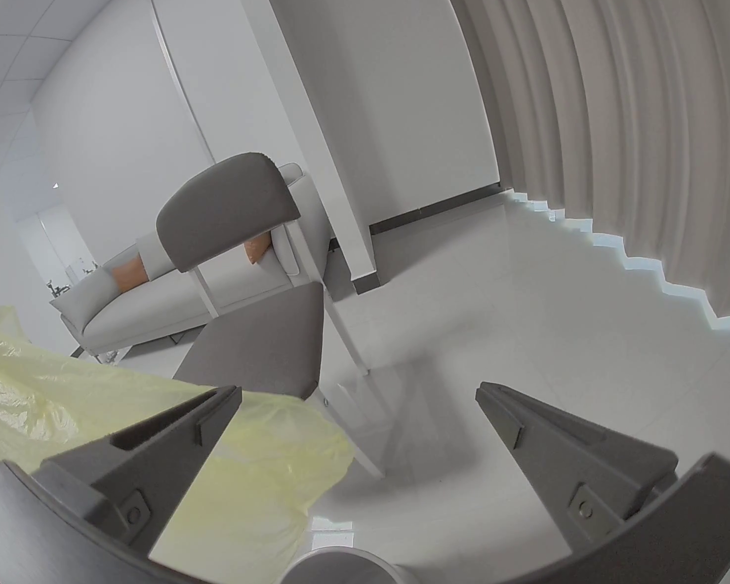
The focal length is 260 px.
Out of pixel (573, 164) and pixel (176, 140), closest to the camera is pixel (573, 164).
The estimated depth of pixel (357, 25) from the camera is 115 centimeters.
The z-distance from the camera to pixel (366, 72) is 133 centimeters.
